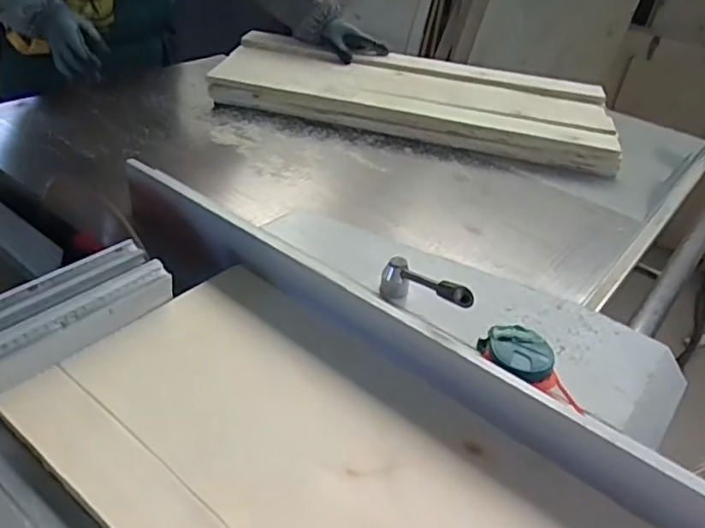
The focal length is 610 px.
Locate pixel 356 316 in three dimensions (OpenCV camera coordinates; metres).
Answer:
(0.004, 0.057, 0.657)

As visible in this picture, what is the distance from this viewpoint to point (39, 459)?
52.6 centimetres

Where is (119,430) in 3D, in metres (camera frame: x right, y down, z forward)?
(-0.212, 0.151, 0.555)

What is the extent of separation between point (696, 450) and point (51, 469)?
68.62 inches

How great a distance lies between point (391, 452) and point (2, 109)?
99.1 cm

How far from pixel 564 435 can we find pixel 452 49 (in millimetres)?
2218

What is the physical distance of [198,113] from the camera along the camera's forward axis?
1165mm

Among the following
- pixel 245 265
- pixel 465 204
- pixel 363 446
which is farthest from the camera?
pixel 465 204

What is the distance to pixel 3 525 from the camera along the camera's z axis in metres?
0.487

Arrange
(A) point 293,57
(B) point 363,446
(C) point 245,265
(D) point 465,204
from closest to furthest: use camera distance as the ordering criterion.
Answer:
(B) point 363,446
(C) point 245,265
(D) point 465,204
(A) point 293,57

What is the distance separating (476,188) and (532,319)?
389 mm

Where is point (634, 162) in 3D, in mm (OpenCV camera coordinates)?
(517, -186, 1118)

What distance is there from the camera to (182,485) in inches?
20.24

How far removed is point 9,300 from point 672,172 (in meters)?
1.108

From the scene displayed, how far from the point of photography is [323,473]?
1.762 feet

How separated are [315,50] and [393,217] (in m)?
0.583

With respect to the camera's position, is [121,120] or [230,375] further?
[121,120]

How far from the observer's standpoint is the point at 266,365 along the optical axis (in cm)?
62.9

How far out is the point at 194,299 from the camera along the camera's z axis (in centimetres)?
69.5

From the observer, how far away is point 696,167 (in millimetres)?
1187

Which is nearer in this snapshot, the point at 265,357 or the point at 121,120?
the point at 265,357

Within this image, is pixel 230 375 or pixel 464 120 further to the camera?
pixel 464 120

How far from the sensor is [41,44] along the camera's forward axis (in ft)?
4.195
